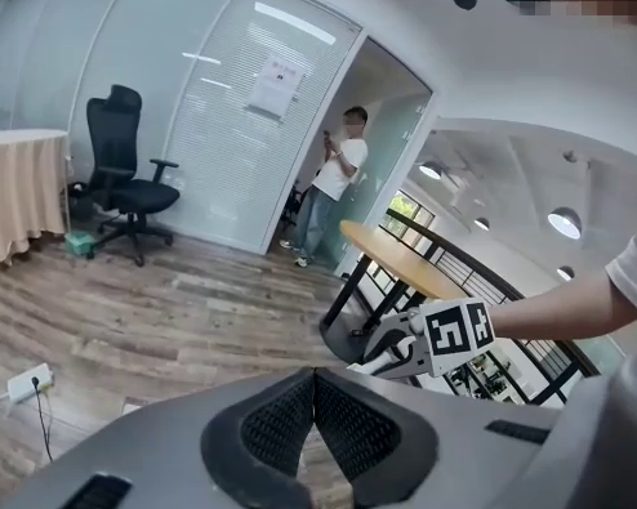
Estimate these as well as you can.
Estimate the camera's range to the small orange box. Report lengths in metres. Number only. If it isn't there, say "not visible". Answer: not visible
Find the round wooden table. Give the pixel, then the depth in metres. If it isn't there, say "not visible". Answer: (395, 268), 0.77 m
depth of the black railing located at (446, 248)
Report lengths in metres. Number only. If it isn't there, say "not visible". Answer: 1.45
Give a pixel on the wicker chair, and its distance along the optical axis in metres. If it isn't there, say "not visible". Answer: not visible
